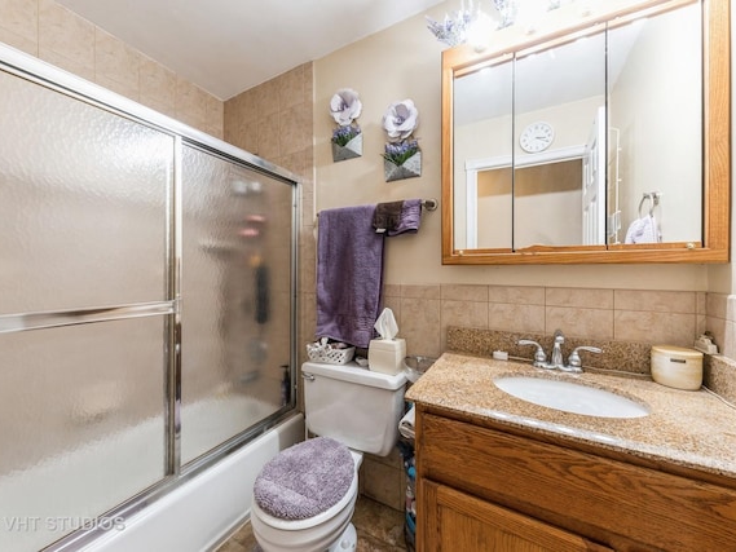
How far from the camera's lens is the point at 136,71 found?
157cm

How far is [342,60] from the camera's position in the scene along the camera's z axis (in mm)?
1607

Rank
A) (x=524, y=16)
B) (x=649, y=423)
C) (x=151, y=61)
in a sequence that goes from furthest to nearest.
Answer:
(x=151, y=61) → (x=524, y=16) → (x=649, y=423)

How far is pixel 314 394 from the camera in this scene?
1.40m

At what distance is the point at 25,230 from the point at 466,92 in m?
1.56

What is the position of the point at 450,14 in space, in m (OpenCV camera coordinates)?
(0.35, -1.12, 1.34)

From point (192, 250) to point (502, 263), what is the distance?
1221mm

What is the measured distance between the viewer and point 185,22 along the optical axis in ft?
4.62

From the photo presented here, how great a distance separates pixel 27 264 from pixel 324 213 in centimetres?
106

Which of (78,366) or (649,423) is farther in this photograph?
(78,366)

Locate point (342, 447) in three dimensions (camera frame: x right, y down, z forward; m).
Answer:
(-0.11, 0.69, 1.23)

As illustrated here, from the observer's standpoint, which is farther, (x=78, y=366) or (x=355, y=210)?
(x=355, y=210)

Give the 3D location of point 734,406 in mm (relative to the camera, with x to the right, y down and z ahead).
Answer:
(934, 335, 836)

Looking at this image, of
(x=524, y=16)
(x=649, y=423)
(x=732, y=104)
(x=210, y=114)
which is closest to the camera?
(x=649, y=423)

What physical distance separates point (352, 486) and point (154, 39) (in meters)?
2.22

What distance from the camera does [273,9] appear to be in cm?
136

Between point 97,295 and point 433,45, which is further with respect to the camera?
point 433,45

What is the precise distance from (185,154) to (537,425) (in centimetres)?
145

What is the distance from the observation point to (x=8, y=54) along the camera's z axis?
738 mm

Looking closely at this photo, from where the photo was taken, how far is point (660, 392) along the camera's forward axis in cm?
92

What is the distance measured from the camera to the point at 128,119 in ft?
3.27

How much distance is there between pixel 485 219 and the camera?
1249 millimetres

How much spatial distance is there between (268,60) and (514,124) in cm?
136
